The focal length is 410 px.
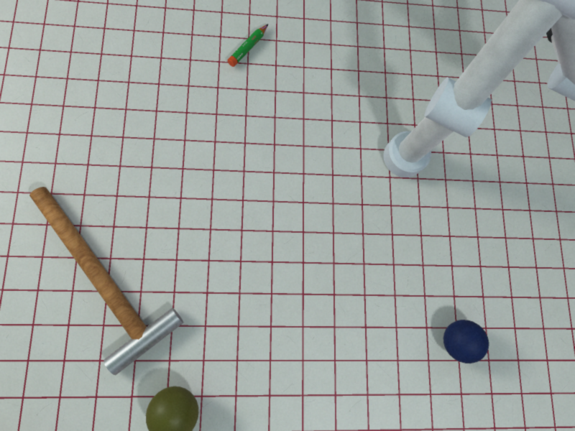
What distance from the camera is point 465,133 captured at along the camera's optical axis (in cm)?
50.5

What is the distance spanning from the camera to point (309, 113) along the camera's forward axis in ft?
2.255

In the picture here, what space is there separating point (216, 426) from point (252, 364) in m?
0.094

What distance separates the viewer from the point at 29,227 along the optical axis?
60.5cm

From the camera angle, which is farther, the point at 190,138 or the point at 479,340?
the point at 190,138

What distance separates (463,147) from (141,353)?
59.7 centimetres

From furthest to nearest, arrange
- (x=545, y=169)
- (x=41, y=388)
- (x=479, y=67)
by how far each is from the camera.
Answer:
(x=545, y=169) > (x=41, y=388) > (x=479, y=67)

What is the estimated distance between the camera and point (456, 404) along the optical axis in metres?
0.610

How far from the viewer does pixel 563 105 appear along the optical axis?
739 millimetres

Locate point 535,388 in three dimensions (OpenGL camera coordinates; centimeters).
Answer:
(37.5, -26.2, -62.7)

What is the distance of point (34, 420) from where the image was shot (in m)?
0.553

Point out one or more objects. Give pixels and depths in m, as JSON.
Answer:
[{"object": "ball", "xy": [172, 410], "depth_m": 0.513}, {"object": "marker", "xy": [246, 46], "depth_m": 0.686}, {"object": "hammer", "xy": [106, 289], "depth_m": 0.573}]

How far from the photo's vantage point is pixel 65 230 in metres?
0.584

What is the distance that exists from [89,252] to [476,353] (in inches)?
21.95

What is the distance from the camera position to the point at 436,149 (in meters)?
0.696

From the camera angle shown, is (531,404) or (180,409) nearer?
(180,409)

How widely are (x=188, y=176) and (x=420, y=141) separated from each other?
34.9cm

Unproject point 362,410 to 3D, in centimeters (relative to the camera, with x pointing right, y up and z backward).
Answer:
(10.8, -28.0, -59.6)
